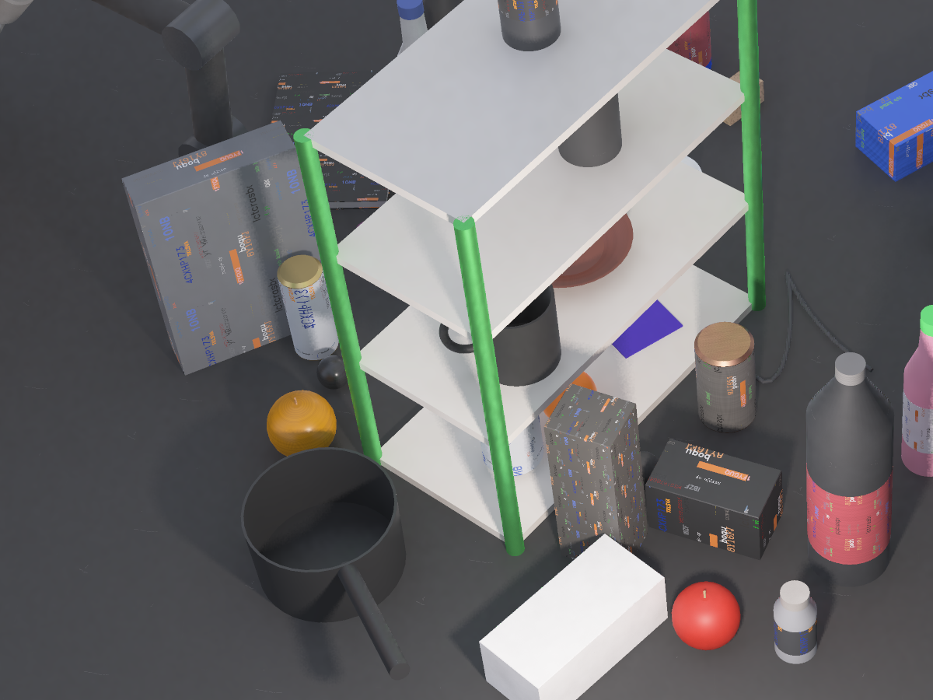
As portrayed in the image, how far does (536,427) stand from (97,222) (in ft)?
2.361

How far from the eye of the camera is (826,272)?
2942 millimetres

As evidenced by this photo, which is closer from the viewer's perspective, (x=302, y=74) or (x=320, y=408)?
(x=320, y=408)

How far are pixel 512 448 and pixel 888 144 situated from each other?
64.0cm

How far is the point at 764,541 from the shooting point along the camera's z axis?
267.0 cm

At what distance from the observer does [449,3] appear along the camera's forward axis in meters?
3.090

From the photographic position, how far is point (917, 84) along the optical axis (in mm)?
3051

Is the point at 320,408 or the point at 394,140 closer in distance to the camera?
the point at 394,140

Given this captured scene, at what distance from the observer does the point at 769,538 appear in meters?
2.686

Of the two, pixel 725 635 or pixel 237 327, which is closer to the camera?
pixel 725 635

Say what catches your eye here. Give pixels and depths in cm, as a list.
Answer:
- box [223, 242]: 282.3 cm

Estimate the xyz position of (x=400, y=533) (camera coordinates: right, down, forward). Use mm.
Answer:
(-71, 199, 2688)

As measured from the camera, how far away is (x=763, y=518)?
263.9 centimetres

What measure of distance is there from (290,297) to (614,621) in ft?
1.894

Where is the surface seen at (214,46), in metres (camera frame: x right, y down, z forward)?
(-0.279, -0.336, 2.747)

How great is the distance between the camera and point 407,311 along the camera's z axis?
8.959ft

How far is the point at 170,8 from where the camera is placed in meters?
2.775

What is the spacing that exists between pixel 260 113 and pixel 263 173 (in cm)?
47.7
